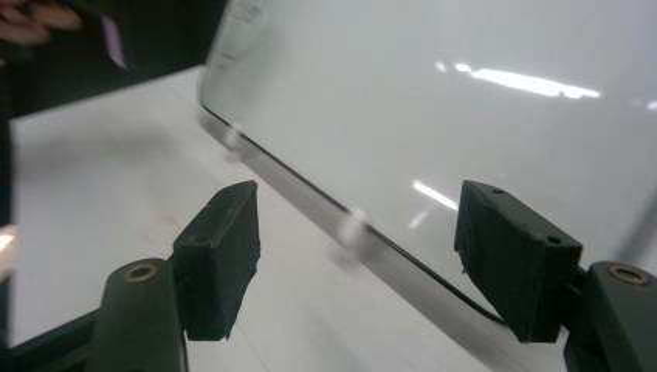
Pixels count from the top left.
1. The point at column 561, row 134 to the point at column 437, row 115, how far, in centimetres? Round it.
roughly 6 cm
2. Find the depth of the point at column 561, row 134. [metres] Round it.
The camera is 0.14 m from the point at column 561, row 134.
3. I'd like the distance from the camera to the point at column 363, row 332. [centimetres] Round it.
Looks like 18 cm.
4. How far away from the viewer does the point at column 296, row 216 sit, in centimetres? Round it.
It's 26 cm away.
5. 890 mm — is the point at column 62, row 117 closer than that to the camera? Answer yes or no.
yes
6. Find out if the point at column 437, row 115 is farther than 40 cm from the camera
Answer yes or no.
no
